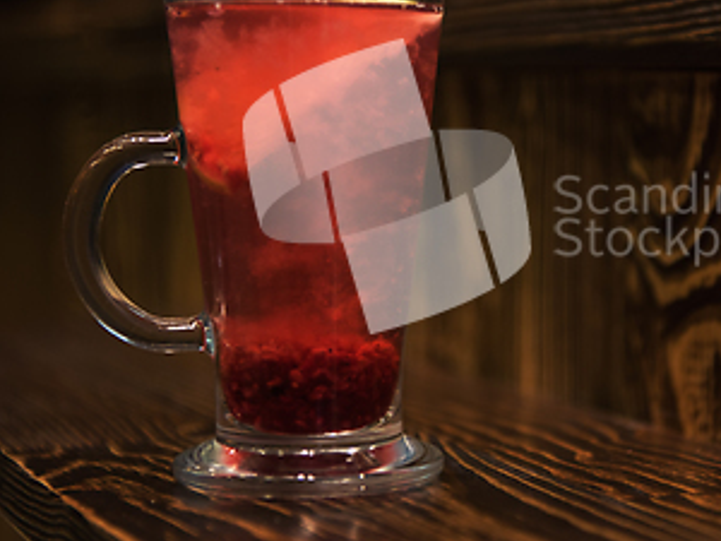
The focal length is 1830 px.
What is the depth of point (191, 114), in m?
0.46
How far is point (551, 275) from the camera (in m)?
0.56
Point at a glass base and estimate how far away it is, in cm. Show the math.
Position in the image: (306, 470)
Edges: (174, 472), (443, 465)
Apparent size = sqrt((443 - 174)**2 + (472 - 465)**2) = 269 px
Actual size ~ 6.6 cm
Distance = focal length * actual size / apparent size = 1830 * 6.6 / 269 = 44.9 cm
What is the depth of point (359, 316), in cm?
45.0
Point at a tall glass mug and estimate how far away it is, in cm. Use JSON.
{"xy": [263, 162], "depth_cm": 44.2}
